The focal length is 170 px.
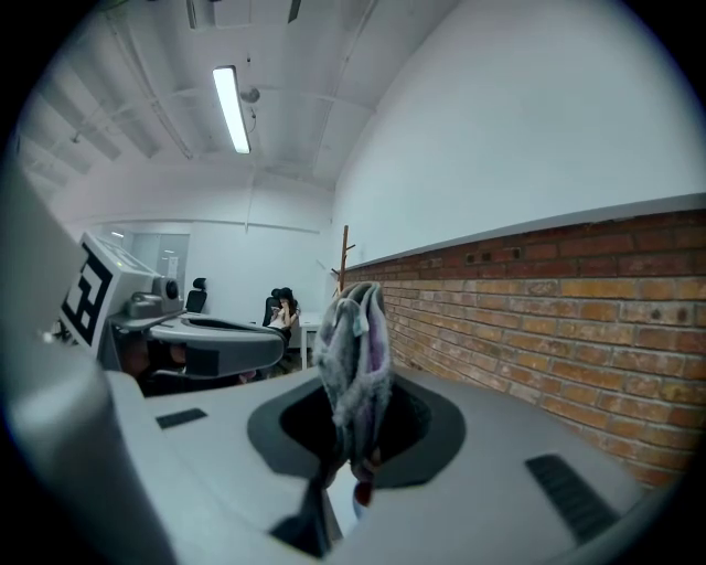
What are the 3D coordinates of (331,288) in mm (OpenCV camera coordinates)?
(-436, 138, 2758)

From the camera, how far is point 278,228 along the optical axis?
2.60 metres

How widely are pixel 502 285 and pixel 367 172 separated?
1.47 meters

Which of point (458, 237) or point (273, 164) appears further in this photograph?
point (273, 164)

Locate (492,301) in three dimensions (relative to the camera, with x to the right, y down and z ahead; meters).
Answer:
(0.512, 0.082, 0.528)

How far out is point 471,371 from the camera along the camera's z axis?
0.56 metres

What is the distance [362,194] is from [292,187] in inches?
74.46

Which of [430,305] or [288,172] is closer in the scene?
[430,305]

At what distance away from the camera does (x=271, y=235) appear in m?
2.57

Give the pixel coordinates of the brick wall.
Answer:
(573,330)

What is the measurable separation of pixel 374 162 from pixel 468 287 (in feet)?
4.28

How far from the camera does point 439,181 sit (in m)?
0.62

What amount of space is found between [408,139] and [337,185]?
7.422 feet

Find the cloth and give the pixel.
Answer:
(354,354)

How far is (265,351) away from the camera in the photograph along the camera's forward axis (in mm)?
114

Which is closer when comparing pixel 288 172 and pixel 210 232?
pixel 210 232

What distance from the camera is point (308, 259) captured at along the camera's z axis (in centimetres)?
278.3

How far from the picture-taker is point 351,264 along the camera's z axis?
5.403 feet

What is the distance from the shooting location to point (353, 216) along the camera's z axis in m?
1.71
